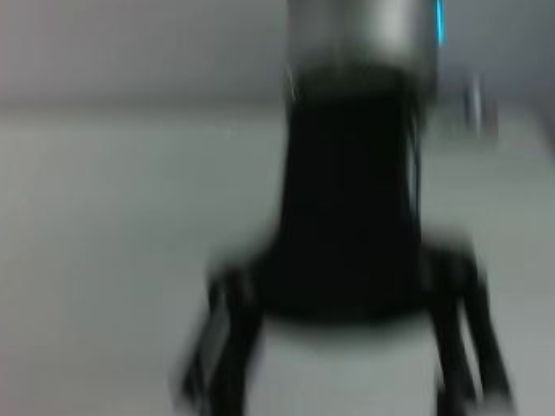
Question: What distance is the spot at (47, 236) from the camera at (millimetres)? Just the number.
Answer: 713

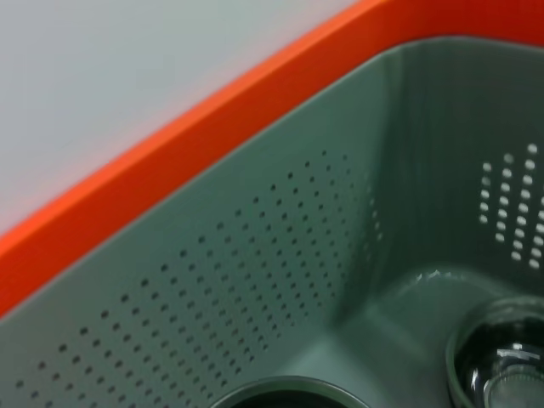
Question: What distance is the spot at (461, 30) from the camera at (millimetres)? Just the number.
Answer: 219

